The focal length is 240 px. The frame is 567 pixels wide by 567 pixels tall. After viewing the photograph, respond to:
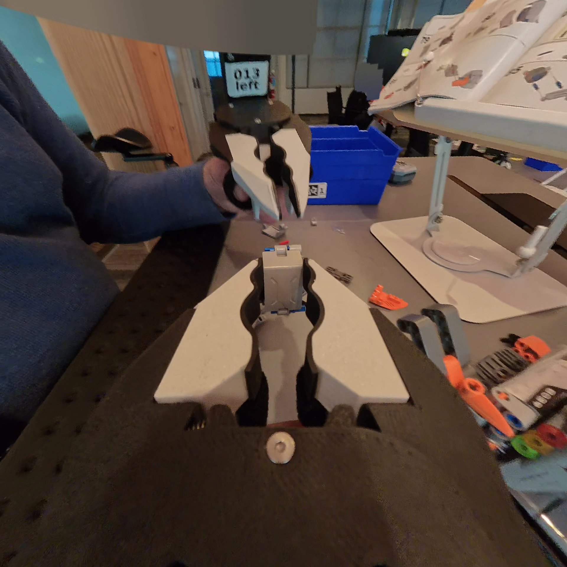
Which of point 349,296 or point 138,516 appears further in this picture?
point 349,296

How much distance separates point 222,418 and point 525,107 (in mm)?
325

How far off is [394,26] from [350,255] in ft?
24.359

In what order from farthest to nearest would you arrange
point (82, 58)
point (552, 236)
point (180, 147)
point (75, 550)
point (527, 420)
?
point (180, 147) → point (82, 58) → point (552, 236) → point (527, 420) → point (75, 550)

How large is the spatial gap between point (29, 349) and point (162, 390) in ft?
0.664

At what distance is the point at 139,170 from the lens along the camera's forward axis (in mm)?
638

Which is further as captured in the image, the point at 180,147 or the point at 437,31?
the point at 180,147

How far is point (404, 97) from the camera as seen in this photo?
0.314m

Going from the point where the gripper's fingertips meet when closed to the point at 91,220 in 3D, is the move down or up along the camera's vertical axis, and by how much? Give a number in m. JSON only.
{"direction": "up", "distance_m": 0.077}

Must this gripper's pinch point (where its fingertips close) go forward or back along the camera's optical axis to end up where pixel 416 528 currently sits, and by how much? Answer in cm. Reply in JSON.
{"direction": "back", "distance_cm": 11.3}

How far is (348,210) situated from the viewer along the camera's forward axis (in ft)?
1.526

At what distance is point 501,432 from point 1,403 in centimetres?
29.9

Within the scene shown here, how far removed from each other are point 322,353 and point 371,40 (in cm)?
668.5

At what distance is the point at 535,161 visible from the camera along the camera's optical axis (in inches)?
74.44

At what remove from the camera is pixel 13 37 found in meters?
1.808

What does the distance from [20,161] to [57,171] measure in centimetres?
4.2

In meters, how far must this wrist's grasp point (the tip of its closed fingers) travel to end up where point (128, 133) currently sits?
0.646

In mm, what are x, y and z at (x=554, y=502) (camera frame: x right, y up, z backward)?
(136, -110, -119)

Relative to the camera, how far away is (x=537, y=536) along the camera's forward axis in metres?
0.115

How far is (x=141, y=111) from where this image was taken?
0.557 meters

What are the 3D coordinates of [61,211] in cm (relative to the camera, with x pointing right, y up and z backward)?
(-22.3, 7.3, -24.0)

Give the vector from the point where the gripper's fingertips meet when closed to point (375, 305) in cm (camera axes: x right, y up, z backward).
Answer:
(10.9, -4.1, -13.0)

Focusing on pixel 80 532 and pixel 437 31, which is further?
pixel 437 31

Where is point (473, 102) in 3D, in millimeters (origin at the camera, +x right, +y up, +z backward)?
(185, 176, -232)

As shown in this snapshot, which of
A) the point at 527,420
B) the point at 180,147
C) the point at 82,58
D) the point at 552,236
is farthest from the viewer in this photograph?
the point at 180,147

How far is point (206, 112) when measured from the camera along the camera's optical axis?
480.2 cm

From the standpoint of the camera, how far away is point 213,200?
317mm
